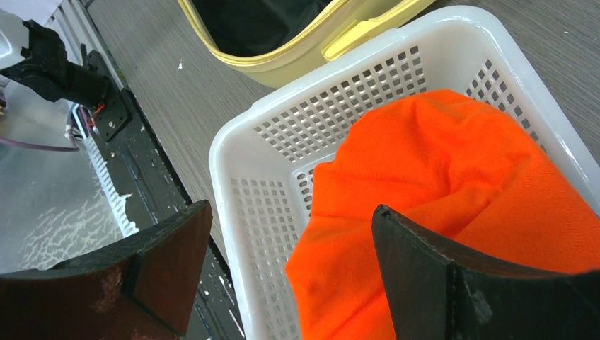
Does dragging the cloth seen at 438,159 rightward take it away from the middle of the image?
yes

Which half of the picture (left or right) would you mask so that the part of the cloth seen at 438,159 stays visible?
left

